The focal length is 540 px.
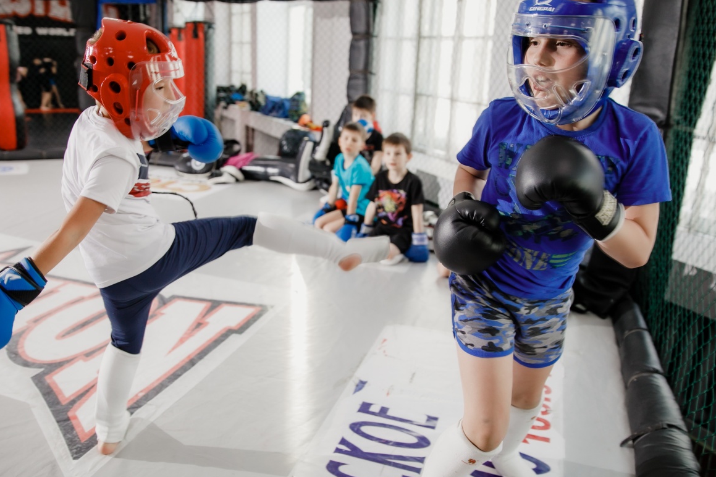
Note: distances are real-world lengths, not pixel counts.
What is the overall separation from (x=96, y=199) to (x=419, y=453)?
1.20 metres

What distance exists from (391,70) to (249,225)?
4.30m

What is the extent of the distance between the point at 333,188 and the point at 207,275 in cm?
126

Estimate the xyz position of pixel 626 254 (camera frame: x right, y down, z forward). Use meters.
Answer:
(0.52, 0.03, 1.08)

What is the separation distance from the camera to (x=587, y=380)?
2201mm

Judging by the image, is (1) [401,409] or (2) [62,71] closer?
(1) [401,409]

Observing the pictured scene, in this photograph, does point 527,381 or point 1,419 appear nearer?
point 527,381

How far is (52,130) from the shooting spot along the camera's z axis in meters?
8.46

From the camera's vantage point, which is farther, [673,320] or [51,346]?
[673,320]

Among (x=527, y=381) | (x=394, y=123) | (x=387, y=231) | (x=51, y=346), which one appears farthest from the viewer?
(x=394, y=123)

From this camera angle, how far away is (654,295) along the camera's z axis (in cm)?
270

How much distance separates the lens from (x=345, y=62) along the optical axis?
604cm

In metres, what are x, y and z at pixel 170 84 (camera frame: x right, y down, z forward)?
(-0.47, -0.38, 1.32)

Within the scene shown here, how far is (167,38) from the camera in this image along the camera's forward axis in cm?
132

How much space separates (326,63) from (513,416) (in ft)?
18.4

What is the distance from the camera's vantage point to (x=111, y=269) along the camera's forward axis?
4.39ft

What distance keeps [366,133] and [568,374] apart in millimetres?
2236

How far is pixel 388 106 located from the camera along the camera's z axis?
5641mm

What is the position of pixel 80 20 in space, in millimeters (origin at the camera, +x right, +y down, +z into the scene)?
(-2841, -2237, 5390)

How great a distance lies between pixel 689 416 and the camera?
232 centimetres

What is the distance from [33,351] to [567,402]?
2073 millimetres

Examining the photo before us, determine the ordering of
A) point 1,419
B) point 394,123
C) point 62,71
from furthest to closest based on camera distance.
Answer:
1. point 62,71
2. point 394,123
3. point 1,419

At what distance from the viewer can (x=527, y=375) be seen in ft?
4.44
